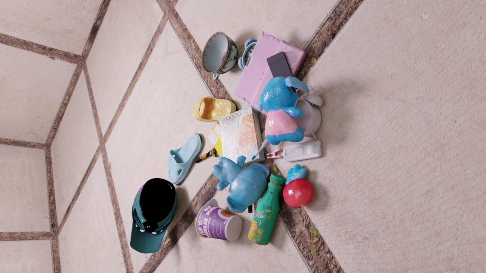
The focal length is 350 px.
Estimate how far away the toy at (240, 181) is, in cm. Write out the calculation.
Endpoints: (212, 172), (269, 172)
Physical size ≈ 18.0 cm
Size in the image = 269 - 212 = 57 px
Distance = focal length · physical size / size in the image = 350 · 18.0 / 57 = 110.5 cm
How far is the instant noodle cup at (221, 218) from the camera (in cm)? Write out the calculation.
Endpoints: (195, 222), (242, 222)
Physical size ≈ 16.1 cm
Size in the image = 242 - 195 = 47 px
Distance = focal length · physical size / size in the image = 350 · 16.1 / 47 = 119.9 cm
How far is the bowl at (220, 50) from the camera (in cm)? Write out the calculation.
Endpoints: (219, 31), (219, 74)
Physical size ≈ 16.2 cm
Size in the image = 74 - 31 = 43 px
Distance = focal length · physical size / size in the image = 350 · 16.2 / 43 = 131.9 cm
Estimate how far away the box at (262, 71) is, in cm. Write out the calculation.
Endpoints: (284, 41), (252, 107)
Physical size ≈ 23.6 cm
Size in the image = √((284 - 252)² + (107 - 41)²) = 73 px
Distance = focal length · physical size / size in the image = 350 · 23.6 / 73 = 113.2 cm
